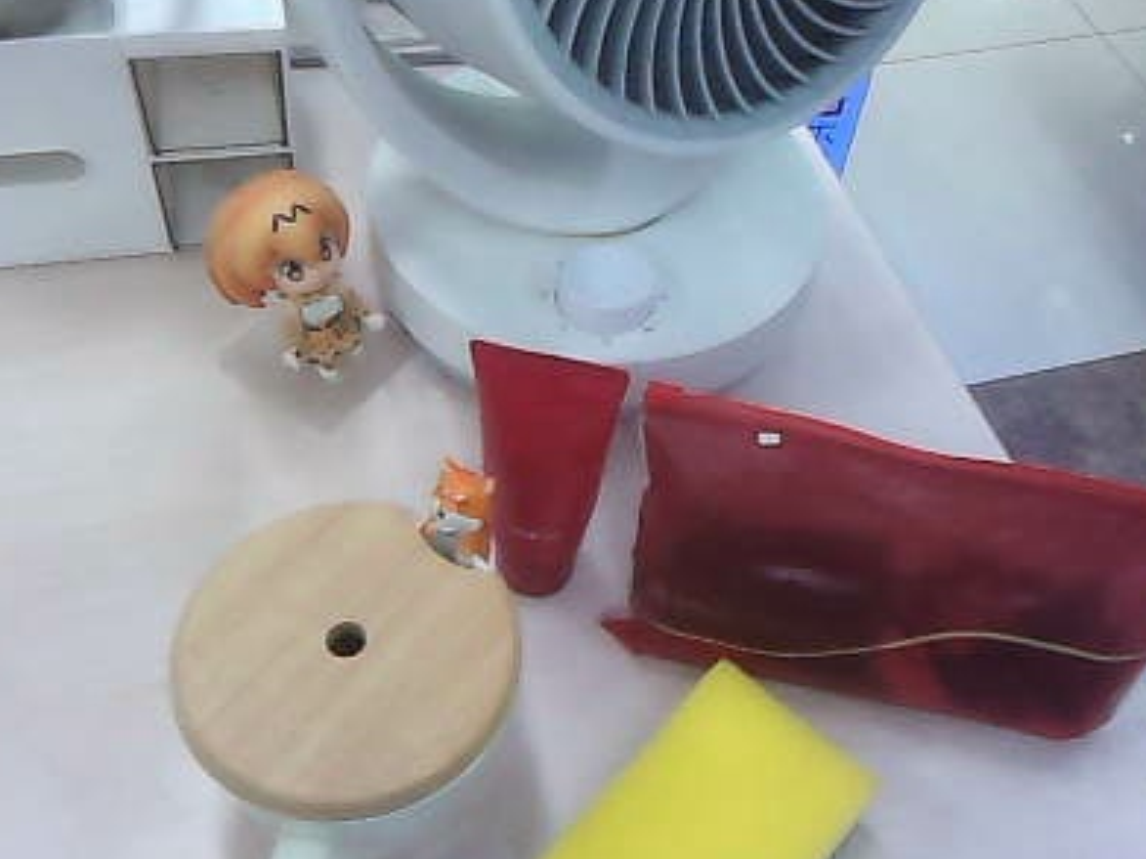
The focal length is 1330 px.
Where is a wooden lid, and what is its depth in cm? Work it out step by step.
Position in the image: (347, 664)
Endpoints: (210, 576), (470, 757)
Size in the image = √((470 - 210)² + (757 - 576)²) = 317 px
True size ≈ 10.0 cm
Depth = focal length × true size / size in the image = 1330 × 10.0 / 317 = 42.0 cm
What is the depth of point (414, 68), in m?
0.530
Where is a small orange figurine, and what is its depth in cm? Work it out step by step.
Position in the image: (279, 224)
Endpoints: (231, 192), (362, 335)
Size in the image = √((362 - 231)² + (335 - 192)²) = 194 px
True size ≈ 8.0 cm
Depth = focal length × true size / size in the image = 1330 × 8.0 / 194 = 54.8 cm
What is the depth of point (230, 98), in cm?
56.3
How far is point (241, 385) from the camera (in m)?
0.569
